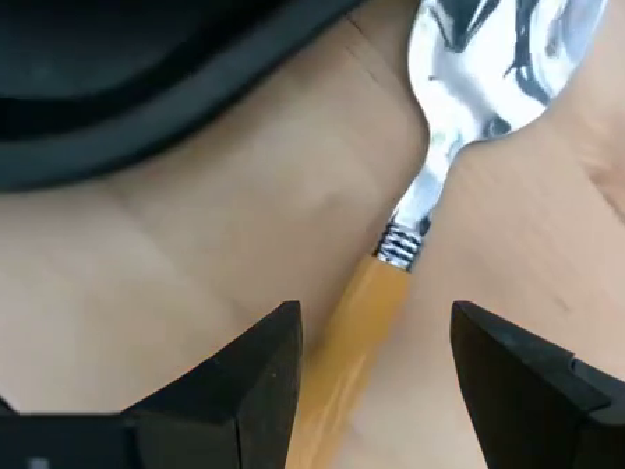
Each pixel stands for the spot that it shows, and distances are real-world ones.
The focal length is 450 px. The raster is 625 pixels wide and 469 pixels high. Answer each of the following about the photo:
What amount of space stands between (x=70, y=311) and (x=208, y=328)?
1.24 inches

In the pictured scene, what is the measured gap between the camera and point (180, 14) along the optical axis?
10.5 cm

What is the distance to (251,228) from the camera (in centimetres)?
11.0

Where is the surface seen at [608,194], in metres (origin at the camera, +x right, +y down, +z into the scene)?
(0.080, -0.011, 0.117)

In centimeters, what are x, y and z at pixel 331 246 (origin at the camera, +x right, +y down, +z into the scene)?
(0.5, 0.3, 11.1)

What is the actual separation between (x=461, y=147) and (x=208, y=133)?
6.2 cm

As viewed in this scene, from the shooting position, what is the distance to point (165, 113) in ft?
0.287

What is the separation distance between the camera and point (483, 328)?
0.284 feet

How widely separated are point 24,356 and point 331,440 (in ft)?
0.245

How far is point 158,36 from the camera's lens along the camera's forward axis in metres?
0.105

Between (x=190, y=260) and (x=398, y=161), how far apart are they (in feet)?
0.183

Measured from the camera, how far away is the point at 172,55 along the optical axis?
0.105 m

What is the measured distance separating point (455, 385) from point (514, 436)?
0.042m

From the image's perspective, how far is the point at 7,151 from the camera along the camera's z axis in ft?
0.277

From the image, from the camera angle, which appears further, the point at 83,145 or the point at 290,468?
the point at 290,468

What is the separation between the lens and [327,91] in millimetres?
110

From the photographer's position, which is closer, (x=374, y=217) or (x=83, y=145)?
(x=83, y=145)

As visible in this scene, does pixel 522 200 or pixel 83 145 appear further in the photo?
pixel 522 200

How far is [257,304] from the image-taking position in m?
0.110

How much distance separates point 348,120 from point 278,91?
0.018 m

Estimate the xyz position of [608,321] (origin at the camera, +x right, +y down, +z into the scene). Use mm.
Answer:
(82, 24, 119)
